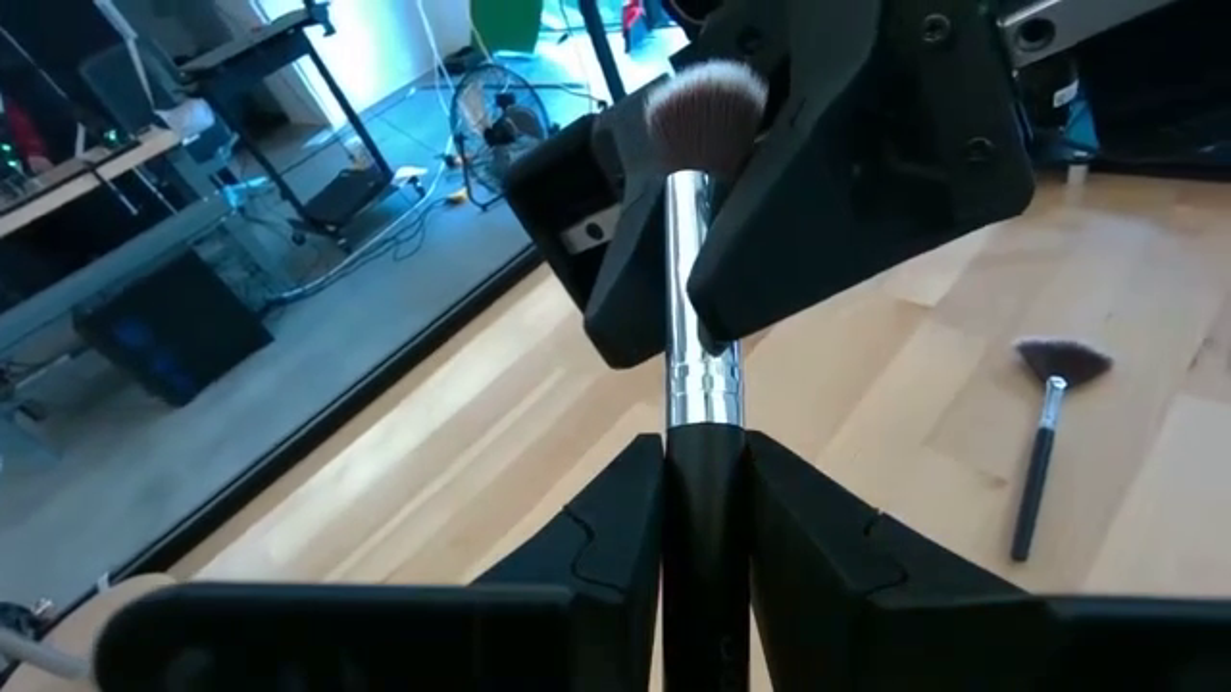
A grasp on the tuft @ x=706, y=104 requires a jaw opening of about 2.1 centimeters.
Between the dark handle @ x=1041, y=454 and the brush @ x=1066, y=362, the distance is 8.0 centimeters.
Comparing the tuft @ x=706, y=104 and the dark handle @ x=1041, y=454, the smaller distance from the camera belongs to the tuft.
